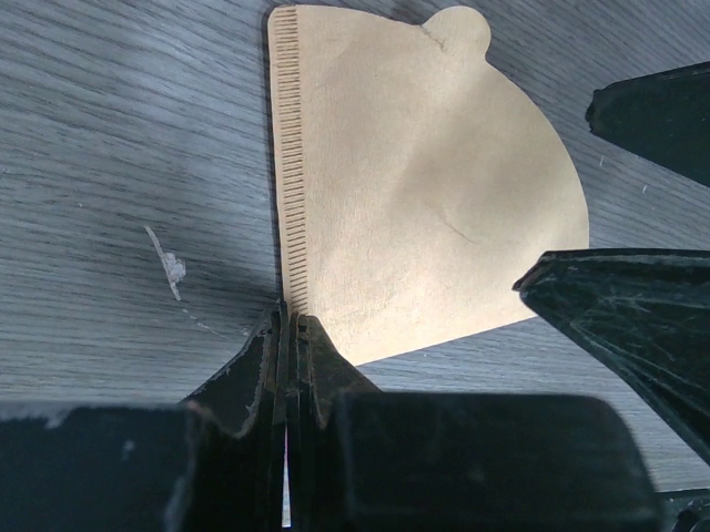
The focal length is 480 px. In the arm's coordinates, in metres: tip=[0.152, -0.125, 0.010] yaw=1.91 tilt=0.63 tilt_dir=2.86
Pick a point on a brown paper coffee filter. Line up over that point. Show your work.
Brown paper coffee filter: at (432, 194)
Where the gripper would land: (284, 320)
Offset right in the image ~ 0.051 m
Offset up in the image ~ 0.037 m
Image right, in the arm's axes = (cos(yaw), sin(yaw)) = (cos(1.91), sin(1.91)) = (-0.333, 0.943)
Image up, in the arm's axes = (-sin(yaw), cos(yaw)) = (-0.943, -0.333)
Move = offset right * image right + offset up * image up = 0.051 * (-0.333, 0.943) + 0.037 * (-0.943, -0.333) = (-0.052, 0.036) m
New position = tip + move = (0.152, -0.125) + (-0.052, 0.036) = (0.100, -0.089) m
Length of the move = sqrt((-0.052)**2 + 0.036**2) = 0.063 m
Lined up to begin with (within 0.02 m)? 0.063 >= 0.02, so no
